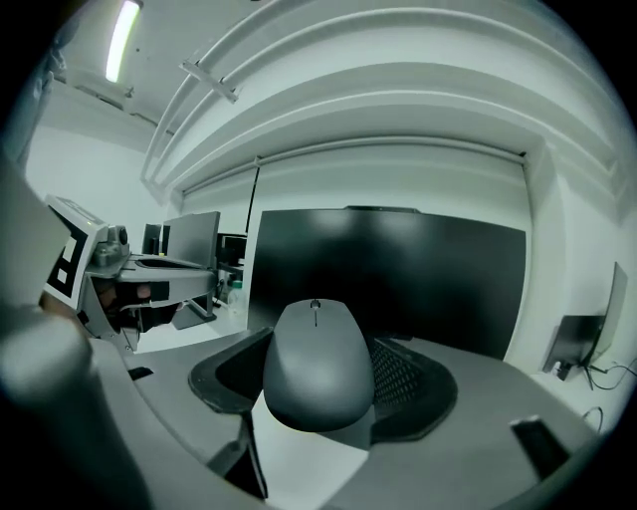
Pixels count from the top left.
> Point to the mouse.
(x=319, y=364)
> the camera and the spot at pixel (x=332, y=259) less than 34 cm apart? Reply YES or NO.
YES.
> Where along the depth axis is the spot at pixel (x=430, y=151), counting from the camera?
Somewhere near 56.2 cm.
